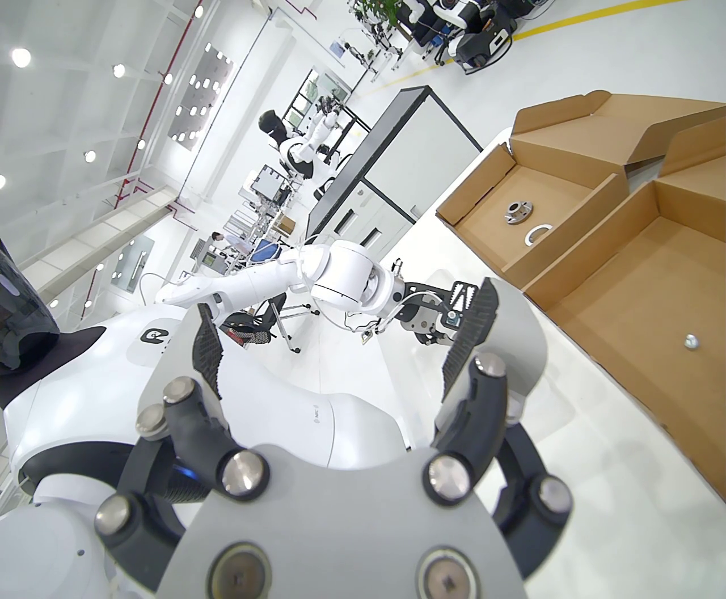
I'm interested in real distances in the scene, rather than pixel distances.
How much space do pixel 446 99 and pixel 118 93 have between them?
5.37m

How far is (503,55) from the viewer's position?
7.913 feet

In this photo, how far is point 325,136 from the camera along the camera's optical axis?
1901mm

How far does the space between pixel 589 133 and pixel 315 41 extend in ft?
19.36

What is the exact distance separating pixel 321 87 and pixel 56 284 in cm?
553.6

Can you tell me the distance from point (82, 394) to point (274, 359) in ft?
12.82

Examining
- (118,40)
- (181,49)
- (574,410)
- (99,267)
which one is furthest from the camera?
(99,267)

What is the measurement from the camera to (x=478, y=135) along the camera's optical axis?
2164 mm

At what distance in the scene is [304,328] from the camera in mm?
3676

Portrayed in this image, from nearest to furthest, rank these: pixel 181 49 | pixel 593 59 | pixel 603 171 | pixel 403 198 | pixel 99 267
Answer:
pixel 603 171, pixel 403 198, pixel 593 59, pixel 181 49, pixel 99 267

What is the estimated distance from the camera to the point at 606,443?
0.933 feet

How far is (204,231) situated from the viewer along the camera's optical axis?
6.09 m

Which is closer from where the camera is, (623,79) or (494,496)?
(494,496)

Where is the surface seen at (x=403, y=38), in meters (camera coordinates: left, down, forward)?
(-0.841, -3.805, 3.878)

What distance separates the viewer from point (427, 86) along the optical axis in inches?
33.95

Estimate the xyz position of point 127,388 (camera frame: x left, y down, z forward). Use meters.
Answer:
(0.266, 0.117, 0.322)

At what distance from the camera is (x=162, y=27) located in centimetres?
437.9

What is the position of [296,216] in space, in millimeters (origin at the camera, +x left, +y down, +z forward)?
(845, -1192, 4399)

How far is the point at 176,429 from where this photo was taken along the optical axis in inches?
2.56

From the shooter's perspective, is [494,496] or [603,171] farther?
[603,171]

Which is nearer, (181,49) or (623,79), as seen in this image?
(623,79)

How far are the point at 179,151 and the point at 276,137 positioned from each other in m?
5.12

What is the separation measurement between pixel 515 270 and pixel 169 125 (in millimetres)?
7186
